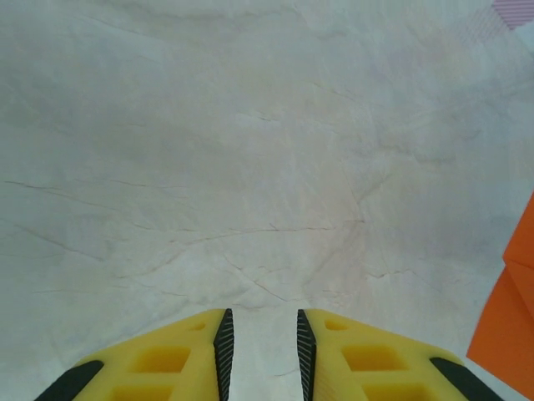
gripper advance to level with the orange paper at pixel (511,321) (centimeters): 12.3
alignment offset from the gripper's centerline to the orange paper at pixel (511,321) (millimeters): 199 right; 128 down
